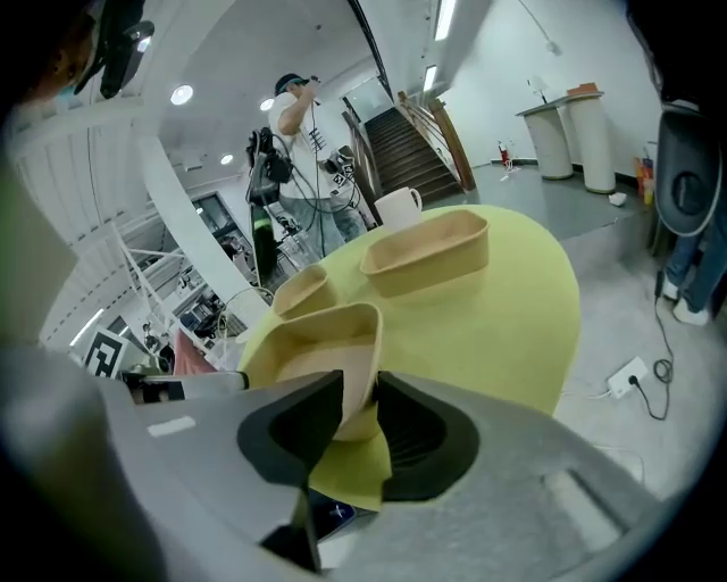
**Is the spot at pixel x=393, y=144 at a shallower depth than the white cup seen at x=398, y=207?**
no

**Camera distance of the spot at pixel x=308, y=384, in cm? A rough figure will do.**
approximately 8 cm

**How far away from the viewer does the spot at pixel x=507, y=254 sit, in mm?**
approximately 164 mm

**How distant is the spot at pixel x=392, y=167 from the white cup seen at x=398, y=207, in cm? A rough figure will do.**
approximately 339 cm

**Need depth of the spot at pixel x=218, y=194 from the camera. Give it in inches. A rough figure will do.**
approximately 210 in

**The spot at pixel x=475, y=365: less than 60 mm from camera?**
no

